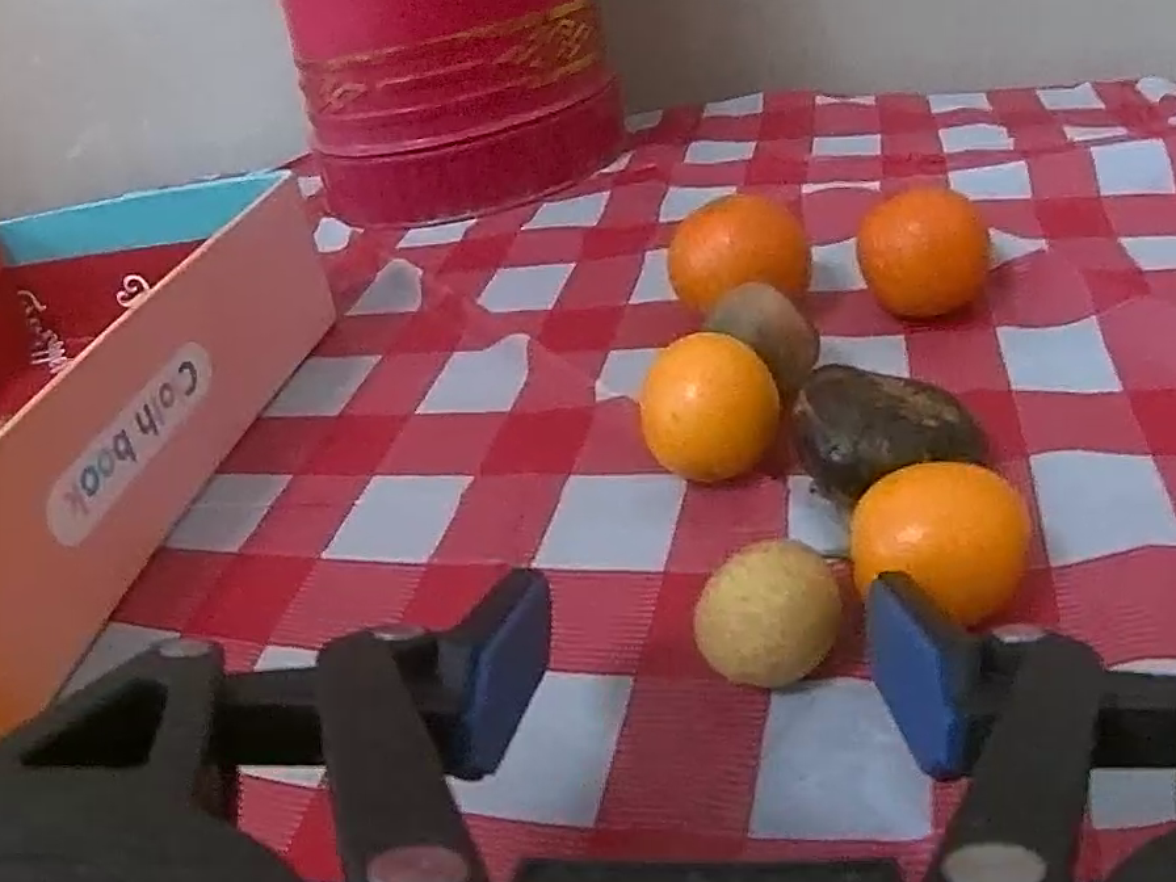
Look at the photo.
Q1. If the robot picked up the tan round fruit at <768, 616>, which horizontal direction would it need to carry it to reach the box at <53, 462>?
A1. left

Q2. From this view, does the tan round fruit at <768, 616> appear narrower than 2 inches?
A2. yes

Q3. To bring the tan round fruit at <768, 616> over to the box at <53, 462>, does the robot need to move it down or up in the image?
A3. up

